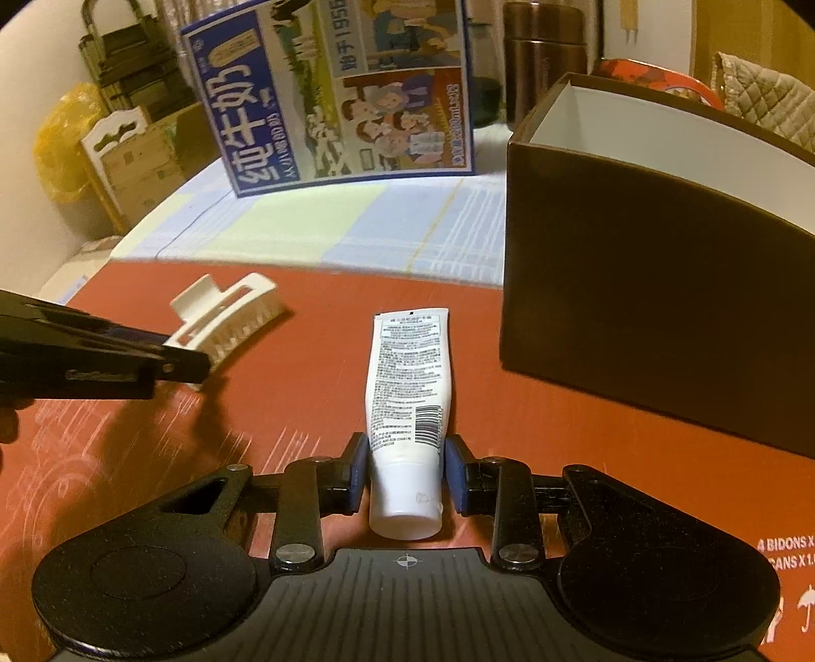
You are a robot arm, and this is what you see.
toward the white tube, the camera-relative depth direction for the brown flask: closer
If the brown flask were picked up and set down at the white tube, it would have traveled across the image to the left.
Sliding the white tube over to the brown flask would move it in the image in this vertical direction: up.
